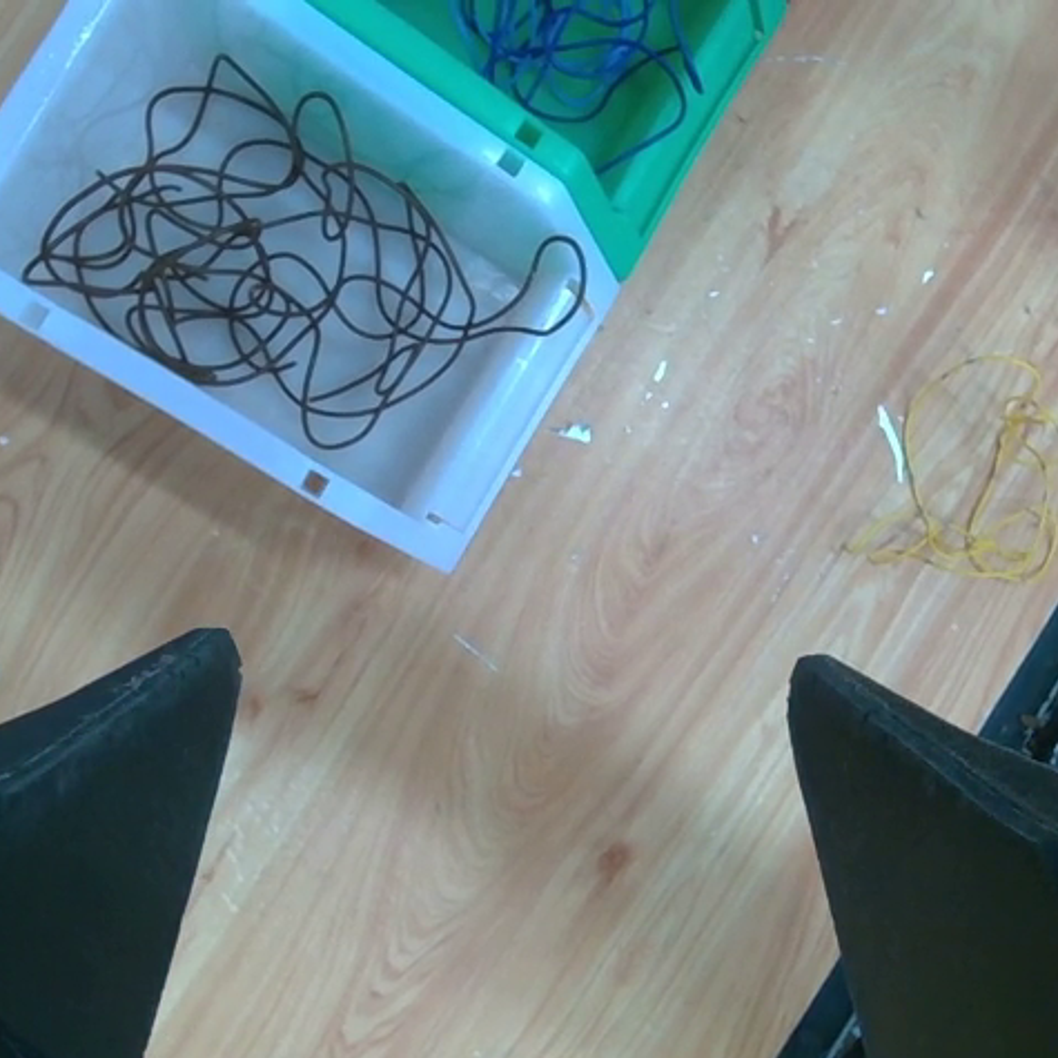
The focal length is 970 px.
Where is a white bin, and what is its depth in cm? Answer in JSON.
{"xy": [415, 479], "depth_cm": 34.5}
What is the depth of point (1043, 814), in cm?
8.4
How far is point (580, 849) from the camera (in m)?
0.390
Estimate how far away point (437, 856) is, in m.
0.378
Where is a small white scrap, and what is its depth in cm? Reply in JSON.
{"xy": [887, 424], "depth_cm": 40.4}
